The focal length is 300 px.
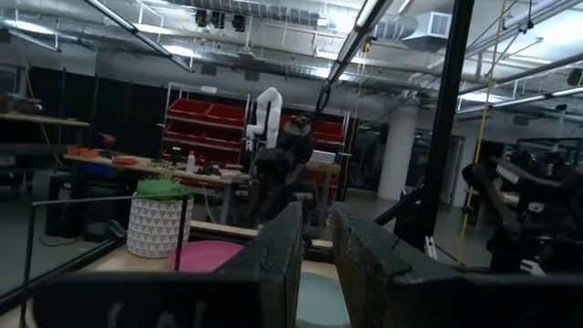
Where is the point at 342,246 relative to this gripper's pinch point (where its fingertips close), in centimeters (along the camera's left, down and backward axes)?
(-0.5, 0.5, 2.1)

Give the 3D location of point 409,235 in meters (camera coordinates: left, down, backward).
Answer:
(-0.326, 0.193, -0.829)

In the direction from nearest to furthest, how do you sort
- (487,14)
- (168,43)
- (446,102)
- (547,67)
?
1. (446,102)
2. (487,14)
3. (547,67)
4. (168,43)

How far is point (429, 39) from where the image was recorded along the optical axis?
326.3cm

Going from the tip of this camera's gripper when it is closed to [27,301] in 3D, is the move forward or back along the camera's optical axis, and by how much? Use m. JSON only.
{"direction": "forward", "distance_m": 0.303}

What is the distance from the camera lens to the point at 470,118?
4.425 meters

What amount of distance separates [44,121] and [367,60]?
390.8 centimetres

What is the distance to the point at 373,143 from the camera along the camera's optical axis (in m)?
4.655

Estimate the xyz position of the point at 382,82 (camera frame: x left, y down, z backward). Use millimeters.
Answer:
(-1375, -1314, -4575)

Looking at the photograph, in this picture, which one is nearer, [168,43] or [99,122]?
[99,122]

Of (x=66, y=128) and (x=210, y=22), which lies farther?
(x=210, y=22)

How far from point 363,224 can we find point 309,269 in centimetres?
66.4

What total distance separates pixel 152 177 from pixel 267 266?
297.6cm

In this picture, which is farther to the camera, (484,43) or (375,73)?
(375,73)

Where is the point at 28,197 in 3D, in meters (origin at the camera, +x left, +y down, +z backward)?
(3.036, 0.347, -3.340)

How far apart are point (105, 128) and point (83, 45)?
2.020 m

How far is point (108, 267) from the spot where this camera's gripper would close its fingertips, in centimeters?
60.1

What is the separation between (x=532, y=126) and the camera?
176.04 inches

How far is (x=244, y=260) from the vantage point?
64 mm

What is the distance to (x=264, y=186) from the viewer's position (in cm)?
58.0

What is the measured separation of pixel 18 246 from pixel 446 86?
9.922ft

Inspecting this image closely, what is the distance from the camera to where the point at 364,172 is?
182.39 inches

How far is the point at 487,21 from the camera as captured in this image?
3.142m

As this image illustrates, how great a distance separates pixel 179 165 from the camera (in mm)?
3024

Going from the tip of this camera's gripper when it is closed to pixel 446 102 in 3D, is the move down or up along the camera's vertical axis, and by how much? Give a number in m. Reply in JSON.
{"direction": "up", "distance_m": 0.182}

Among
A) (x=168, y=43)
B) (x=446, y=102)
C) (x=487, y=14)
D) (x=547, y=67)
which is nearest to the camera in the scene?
(x=446, y=102)

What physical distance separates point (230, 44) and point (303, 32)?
3.552 ft
